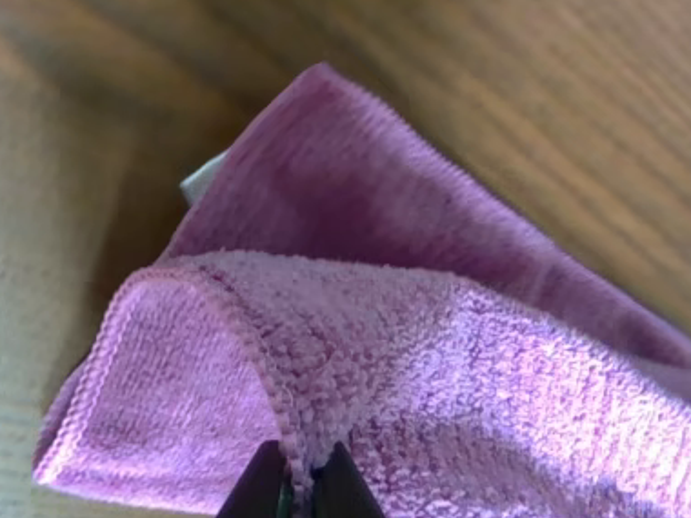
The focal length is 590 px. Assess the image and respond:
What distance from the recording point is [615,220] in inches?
9.81

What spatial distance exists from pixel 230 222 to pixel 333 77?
0.166 ft

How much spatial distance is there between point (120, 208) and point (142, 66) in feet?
0.117

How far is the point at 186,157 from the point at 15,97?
4.2cm

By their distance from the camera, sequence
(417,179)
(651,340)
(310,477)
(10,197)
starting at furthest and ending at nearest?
(651,340), (417,179), (10,197), (310,477)

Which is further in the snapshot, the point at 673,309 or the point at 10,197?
the point at 673,309

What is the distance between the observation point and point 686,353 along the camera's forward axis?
11.41 inches

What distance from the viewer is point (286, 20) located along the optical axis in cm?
15.8

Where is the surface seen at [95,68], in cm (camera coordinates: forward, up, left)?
(13.6, 4.6, 6.0)

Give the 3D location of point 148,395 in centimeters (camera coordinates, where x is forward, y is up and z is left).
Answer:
(14.2, -3.4, 4.9)

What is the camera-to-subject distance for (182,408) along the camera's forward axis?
14.6cm

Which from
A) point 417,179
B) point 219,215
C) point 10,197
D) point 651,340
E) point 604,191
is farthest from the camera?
point 651,340

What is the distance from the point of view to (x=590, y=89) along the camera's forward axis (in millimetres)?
224

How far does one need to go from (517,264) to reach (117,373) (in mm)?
144

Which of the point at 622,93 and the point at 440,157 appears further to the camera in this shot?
the point at 622,93

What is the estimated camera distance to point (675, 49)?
0.243m

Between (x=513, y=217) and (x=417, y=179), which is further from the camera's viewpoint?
(x=513, y=217)

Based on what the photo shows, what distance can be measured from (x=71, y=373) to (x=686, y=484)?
221 mm

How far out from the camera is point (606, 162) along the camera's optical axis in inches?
9.38

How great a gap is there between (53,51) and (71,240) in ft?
0.147

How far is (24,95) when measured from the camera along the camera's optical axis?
0.130 m

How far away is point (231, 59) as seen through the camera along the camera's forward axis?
0.501 ft

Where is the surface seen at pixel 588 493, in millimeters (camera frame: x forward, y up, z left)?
(200, -77, -79)
